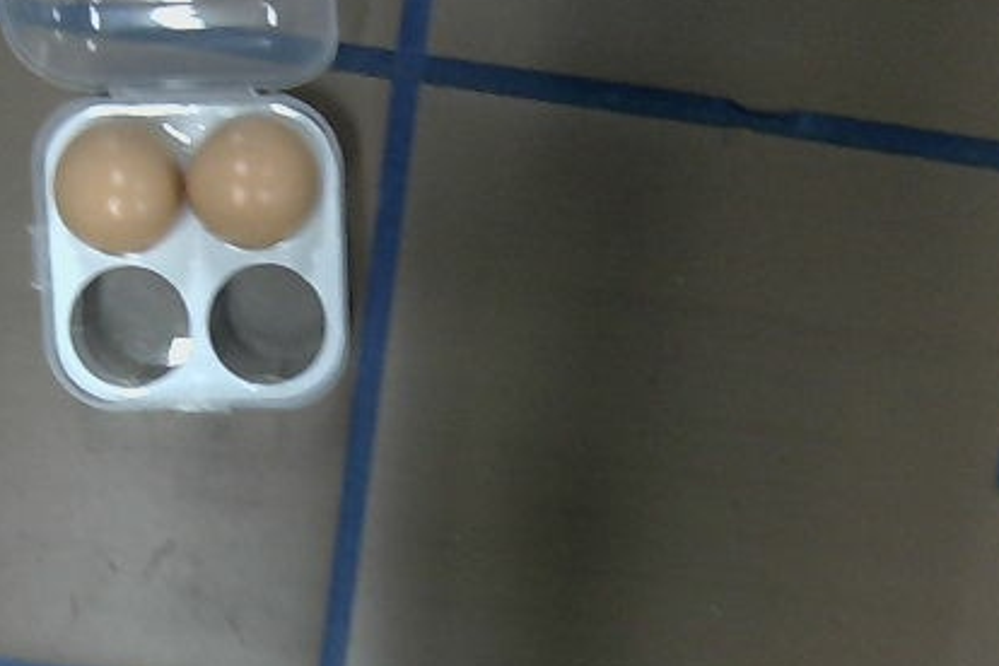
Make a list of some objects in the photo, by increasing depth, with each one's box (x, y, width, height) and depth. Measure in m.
1. brown egg: [186, 113, 133, 136], 0.342 m
2. brown egg: [53, 121, 130, 132], 0.343 m
3. clear plastic egg container: [34, 94, 313, 316], 0.378 m

